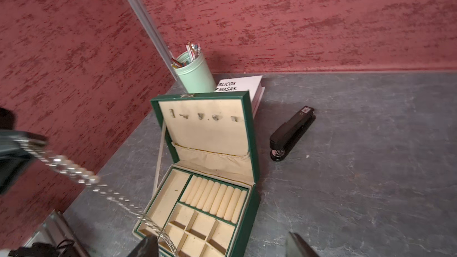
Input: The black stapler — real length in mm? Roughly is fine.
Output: 148 millimeters.
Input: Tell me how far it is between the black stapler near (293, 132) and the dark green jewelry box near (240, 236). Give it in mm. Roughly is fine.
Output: It comes to 243 millimeters.
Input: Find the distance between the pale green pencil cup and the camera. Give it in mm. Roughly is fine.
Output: Estimated at 597 millimeters.
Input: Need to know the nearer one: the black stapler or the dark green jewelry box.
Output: The closer one is the dark green jewelry box.
